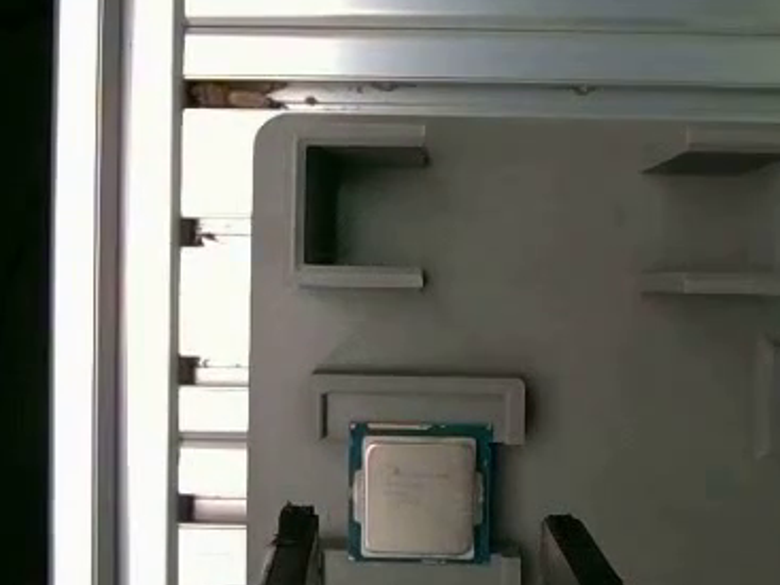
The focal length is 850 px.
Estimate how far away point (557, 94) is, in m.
0.242
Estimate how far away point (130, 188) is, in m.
0.244
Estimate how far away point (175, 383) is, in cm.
24.4
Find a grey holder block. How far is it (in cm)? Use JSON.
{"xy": [345, 398], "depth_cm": 22.7}
